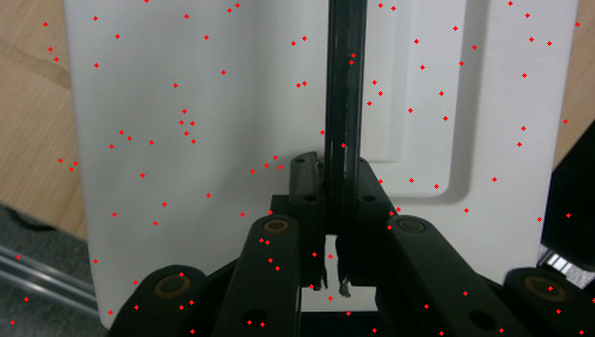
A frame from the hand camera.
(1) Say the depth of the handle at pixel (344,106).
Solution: 7.8 cm
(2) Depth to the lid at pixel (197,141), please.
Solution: 14.3 cm
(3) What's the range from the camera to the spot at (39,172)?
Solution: 16.6 cm
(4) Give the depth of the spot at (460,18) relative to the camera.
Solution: 14.2 cm
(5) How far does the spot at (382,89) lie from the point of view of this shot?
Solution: 14.8 cm
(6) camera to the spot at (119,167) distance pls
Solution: 14.8 cm
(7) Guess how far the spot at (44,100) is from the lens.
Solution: 15.9 cm
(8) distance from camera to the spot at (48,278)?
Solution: 79.5 cm
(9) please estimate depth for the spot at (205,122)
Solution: 14.0 cm
